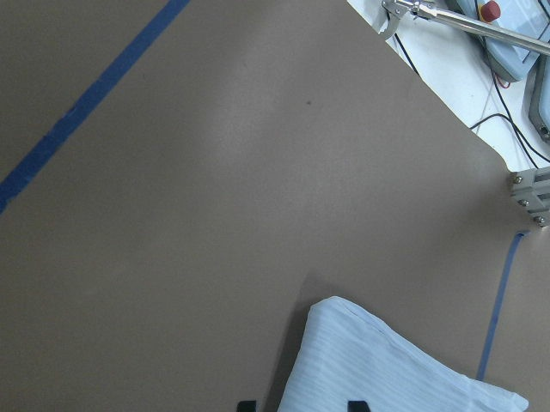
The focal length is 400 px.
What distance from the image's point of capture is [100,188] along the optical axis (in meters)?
0.234

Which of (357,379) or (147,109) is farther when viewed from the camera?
(357,379)

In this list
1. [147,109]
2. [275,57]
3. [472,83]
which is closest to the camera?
[147,109]

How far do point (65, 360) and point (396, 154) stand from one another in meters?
0.297

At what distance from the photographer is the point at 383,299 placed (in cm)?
32.6

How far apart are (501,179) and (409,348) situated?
8.84 inches

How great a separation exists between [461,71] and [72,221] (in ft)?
1.963

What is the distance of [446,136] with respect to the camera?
40.1 centimetres

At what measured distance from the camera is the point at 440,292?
1.179ft

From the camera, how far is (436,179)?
38.3 cm

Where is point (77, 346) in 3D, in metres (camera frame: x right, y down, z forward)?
(-0.106, 0.074, 0.215)

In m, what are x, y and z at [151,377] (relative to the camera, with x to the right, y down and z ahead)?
(-0.071, 0.098, 0.230)

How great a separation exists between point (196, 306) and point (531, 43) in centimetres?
67.3

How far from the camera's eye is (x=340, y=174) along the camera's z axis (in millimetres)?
326

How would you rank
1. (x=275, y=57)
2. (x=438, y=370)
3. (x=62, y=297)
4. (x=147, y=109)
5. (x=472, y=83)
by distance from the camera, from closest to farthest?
(x=62, y=297) → (x=147, y=109) → (x=275, y=57) → (x=438, y=370) → (x=472, y=83)

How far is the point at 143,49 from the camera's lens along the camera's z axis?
0.262 meters

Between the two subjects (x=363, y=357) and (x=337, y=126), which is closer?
(x=363, y=357)

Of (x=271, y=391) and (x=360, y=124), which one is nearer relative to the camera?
(x=271, y=391)

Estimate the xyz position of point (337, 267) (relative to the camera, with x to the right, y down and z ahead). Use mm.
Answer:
(48, 46, 309)

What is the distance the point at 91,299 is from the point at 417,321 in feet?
0.840

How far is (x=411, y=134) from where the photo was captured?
1.234 ft

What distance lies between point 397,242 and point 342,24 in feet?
0.652

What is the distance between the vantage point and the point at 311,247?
0.300m
